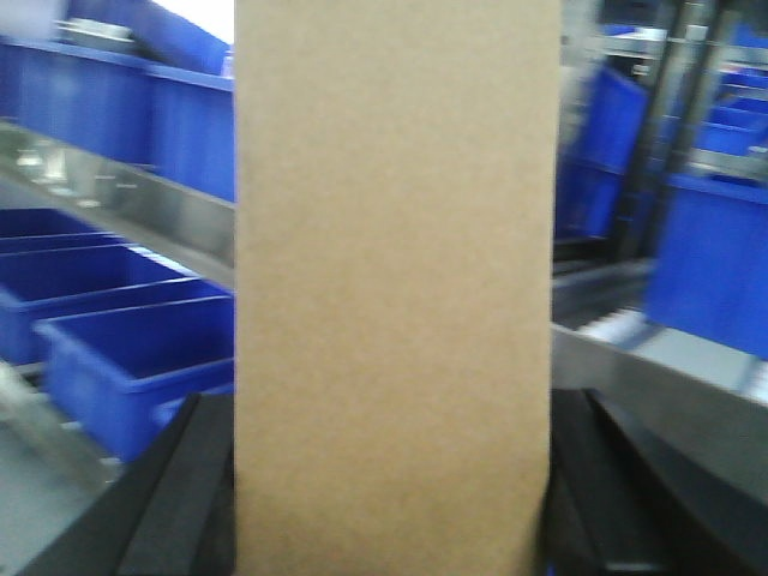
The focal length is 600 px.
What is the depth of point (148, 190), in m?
0.887
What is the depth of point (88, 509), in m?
0.080
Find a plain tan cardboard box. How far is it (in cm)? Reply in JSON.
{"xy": [396, 263], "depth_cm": 10.1}
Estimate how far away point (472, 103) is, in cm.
10.0
